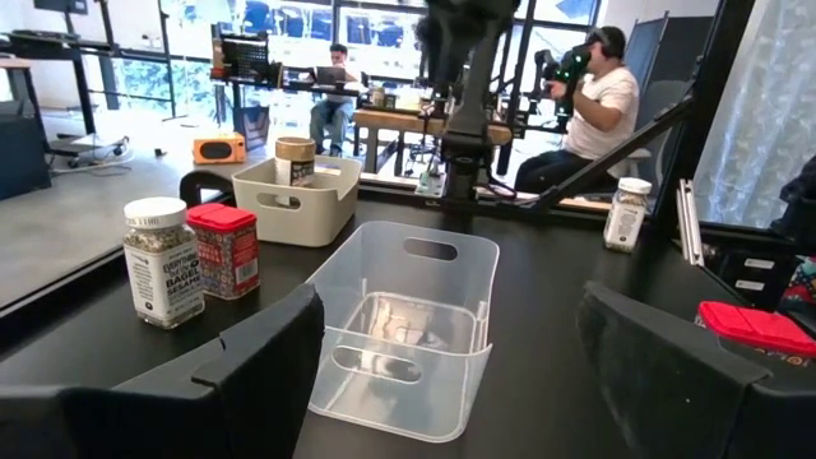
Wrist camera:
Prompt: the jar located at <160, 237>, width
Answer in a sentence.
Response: The true width of the jar located at <160, 237> is 6.2 cm.

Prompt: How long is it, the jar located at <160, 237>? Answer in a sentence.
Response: The true length of the jar located at <160, 237>, not its pixel size, is 12.0 cm.

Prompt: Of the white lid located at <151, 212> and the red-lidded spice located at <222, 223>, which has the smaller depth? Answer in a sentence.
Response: Looking at the white lid located at <151, 212> and the red-lidded spice located at <222, 223>, what sits nearer the lens is the white lid.

